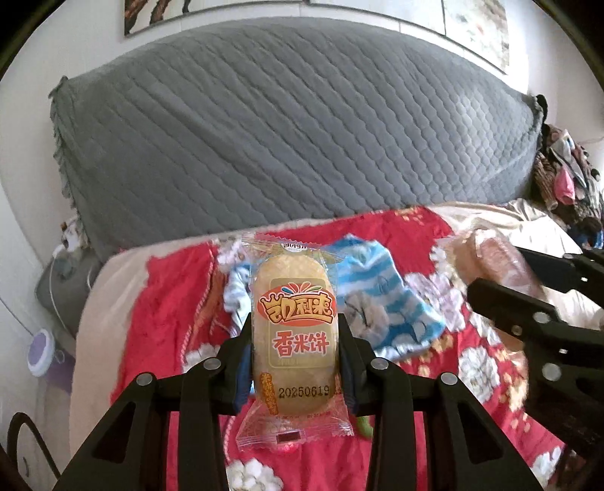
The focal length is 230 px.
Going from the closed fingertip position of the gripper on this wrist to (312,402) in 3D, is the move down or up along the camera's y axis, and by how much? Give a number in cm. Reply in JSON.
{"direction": "down", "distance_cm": 2.1}

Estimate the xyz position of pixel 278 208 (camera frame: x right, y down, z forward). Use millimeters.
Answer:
(-56, -138, 626)

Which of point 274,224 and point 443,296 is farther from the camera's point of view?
point 274,224

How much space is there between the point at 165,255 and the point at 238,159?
1.007ft

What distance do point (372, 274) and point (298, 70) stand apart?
0.51 m

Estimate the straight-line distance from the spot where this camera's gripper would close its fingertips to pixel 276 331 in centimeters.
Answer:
4.1

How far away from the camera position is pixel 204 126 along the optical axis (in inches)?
18.27

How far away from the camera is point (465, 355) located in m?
0.30

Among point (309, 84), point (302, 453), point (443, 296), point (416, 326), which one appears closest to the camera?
point (302, 453)

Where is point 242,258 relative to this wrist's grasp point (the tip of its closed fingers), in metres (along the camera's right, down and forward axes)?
(-0.127, -0.037, 0.396)

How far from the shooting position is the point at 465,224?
59.2cm

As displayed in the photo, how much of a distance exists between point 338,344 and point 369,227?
498 mm

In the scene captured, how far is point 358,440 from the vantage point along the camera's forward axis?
24.6 cm

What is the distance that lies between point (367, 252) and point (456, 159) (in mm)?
580

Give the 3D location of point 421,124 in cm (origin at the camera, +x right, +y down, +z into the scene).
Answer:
(37.6, -41.2, 55.2)

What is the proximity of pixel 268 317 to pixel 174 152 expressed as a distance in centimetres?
56.3

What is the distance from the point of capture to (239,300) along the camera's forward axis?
37.5 centimetres

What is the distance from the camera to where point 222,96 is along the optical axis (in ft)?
1.43

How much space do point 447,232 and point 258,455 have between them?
63.1cm

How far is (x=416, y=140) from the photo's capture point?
583mm

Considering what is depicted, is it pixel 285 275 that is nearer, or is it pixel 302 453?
pixel 285 275

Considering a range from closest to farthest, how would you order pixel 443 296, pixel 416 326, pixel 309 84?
pixel 416 326 → pixel 443 296 → pixel 309 84

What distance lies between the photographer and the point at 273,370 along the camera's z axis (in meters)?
0.08

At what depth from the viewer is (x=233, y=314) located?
0.36 meters

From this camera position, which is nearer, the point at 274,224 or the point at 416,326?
the point at 416,326

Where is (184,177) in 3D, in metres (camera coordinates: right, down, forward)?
(-0.292, -0.208, 0.521)

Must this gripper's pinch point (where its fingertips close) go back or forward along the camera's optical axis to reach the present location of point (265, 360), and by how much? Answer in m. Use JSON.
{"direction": "back", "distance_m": 0.044}
